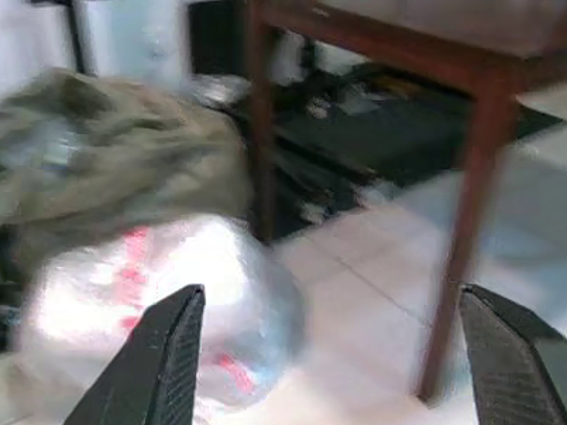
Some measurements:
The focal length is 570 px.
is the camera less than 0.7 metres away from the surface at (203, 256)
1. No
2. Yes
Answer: 1.
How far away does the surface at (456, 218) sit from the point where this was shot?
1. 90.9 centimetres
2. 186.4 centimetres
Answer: 1.
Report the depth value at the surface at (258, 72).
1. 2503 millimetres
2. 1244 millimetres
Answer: 2.
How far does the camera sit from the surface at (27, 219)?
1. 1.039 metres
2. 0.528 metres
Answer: 1.
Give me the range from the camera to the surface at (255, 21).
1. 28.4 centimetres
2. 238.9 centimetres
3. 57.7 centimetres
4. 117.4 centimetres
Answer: 4.
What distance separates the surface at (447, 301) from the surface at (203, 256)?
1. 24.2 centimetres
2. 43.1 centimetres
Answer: 2.
